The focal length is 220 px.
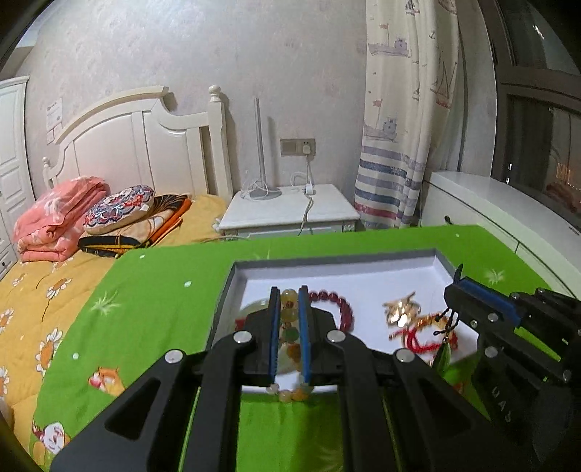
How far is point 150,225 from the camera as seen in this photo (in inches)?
29.58

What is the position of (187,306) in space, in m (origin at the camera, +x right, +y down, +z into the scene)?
(-0.128, 0.085, 0.252)

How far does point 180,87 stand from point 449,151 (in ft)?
4.01

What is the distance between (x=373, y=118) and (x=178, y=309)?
2.878ft

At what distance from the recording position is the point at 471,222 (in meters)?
0.44

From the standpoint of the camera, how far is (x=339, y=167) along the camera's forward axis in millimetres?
1112

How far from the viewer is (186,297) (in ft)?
0.88

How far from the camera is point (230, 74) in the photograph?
84.0 centimetres

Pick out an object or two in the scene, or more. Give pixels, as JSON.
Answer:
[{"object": "multicoloured bead bracelet", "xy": [288, 327]}]

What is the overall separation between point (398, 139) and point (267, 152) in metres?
0.63

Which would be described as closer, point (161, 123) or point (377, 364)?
point (377, 364)

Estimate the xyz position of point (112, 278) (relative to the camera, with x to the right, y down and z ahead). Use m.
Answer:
(-0.310, 0.069, 0.296)

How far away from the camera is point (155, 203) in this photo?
2.917 ft

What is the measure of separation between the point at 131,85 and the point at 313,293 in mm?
1379

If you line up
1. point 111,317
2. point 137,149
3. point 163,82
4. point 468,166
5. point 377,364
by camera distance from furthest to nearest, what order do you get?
1. point 137,149
2. point 163,82
3. point 468,166
4. point 111,317
5. point 377,364

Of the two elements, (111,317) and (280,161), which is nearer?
(111,317)

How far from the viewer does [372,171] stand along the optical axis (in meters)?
0.81

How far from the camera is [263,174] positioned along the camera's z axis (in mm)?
1080
